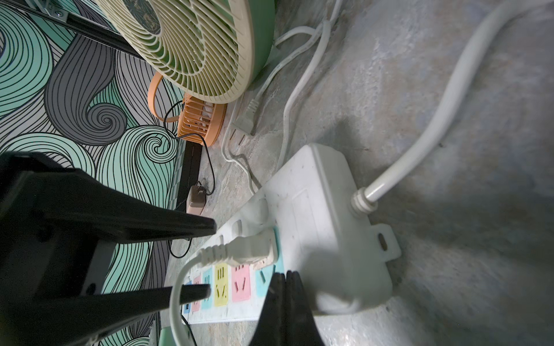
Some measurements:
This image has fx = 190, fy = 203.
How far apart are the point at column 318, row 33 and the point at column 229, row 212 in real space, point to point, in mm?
around 218 millimeters
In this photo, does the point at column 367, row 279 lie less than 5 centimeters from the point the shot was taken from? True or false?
false
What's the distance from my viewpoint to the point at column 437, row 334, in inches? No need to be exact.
around 3 inches
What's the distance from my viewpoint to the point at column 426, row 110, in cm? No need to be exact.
around 9 centimeters
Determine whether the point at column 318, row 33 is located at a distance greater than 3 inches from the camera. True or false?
true
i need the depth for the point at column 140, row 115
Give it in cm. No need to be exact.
around 62 centimeters
